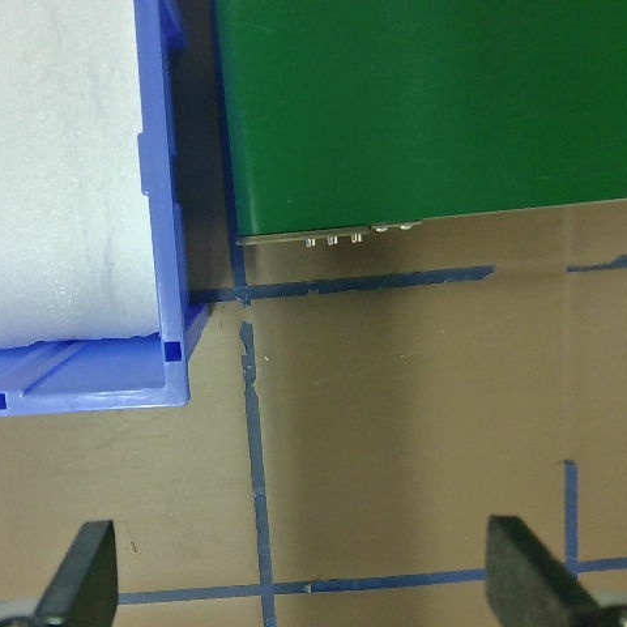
What lateral offset separates the foam from the gripper's fingertips, in inches? Tell me briefly. 6.3 inches left or so.
What distance along the pointing axis separates the jaws from the foam, in inches? Tell me briefly. Approx. 10.0 inches.
Say whether I should move up or down, in my camera's view, to point at the foam. Tell me briefly. Up, toward the foam.
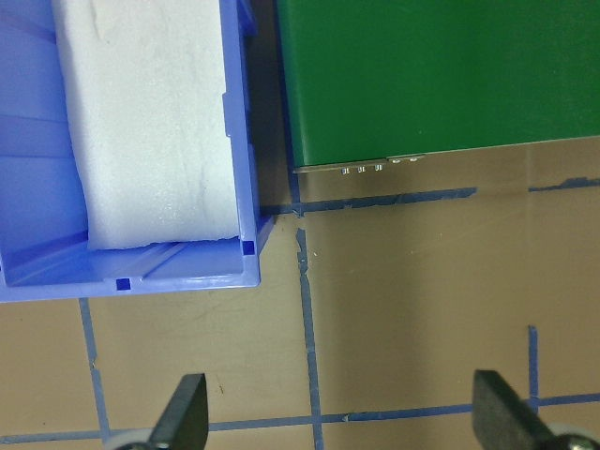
What lateral offset separates the foam from the gripper's fingertips, in inches? Tell me briefly. 6.3 inches left or so.
What distance along the pointing axis separates the jaws from the foam, in inches? Tell me briefly. Approx. 10.2 inches.
Say whether I should move up or down, in my camera's view, to point at the foam. Tell me briefly. Up, toward the foam.
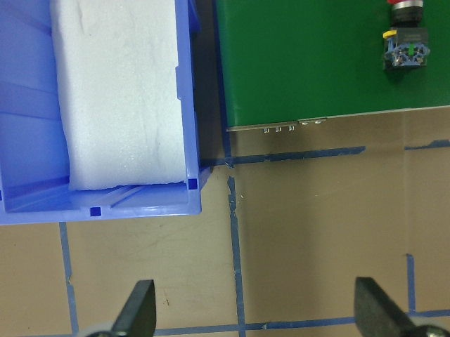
What lateral offset separates the foam from the gripper's fingertips, in inches? Tell me briefly. 5.9 inches left or so.
What distance along the pointing axis separates the jaws from the foam, in inches? Tell me briefly. Approx. 10.3 inches.
Say whether I should move up or down, in my camera's view, to point at the foam. Tell me briefly. Up, toward the foam.
